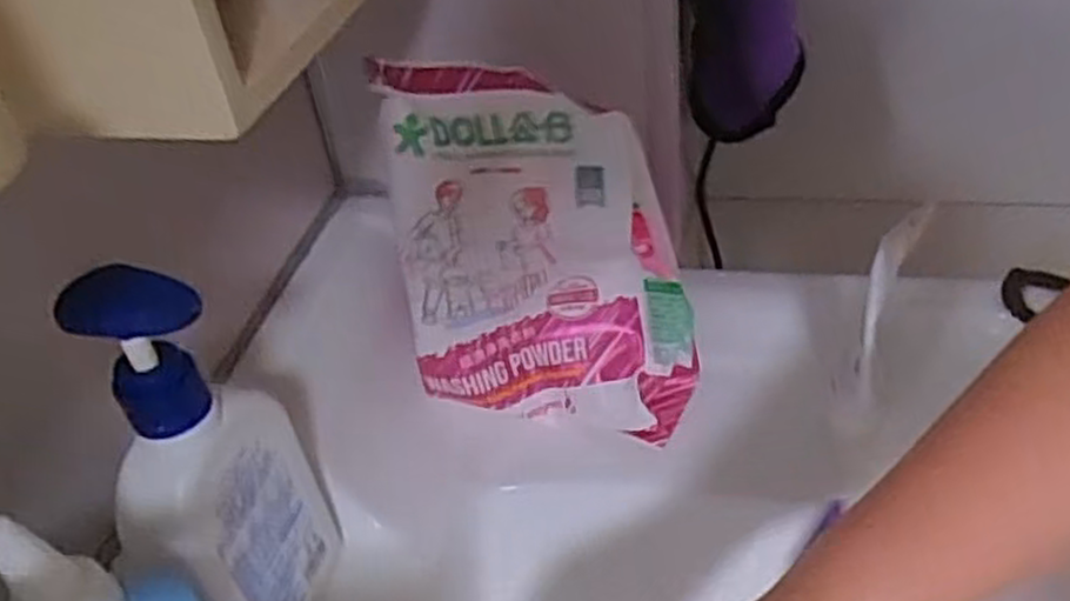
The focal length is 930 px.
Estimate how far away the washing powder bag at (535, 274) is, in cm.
49.3
